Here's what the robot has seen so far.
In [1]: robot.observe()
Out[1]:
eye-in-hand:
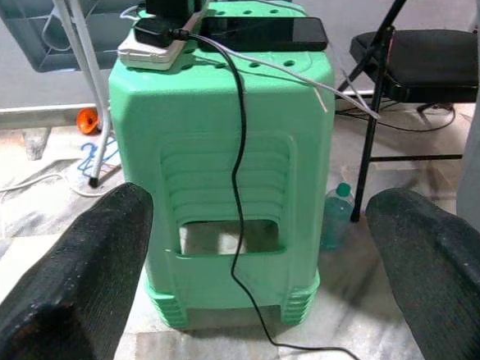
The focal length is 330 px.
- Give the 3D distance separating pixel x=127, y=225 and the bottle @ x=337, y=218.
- 74.3cm
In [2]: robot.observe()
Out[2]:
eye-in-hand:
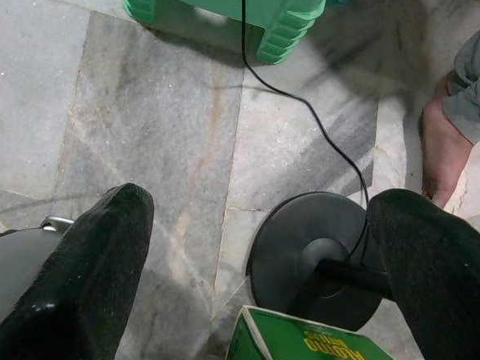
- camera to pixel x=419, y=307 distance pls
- 7.7cm
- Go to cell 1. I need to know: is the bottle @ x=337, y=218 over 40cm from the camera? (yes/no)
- Yes
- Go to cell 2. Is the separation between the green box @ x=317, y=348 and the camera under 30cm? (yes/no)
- No
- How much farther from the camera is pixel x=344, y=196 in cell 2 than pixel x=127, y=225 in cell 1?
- 63.0cm
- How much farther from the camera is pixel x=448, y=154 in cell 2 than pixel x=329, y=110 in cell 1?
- 32.6cm
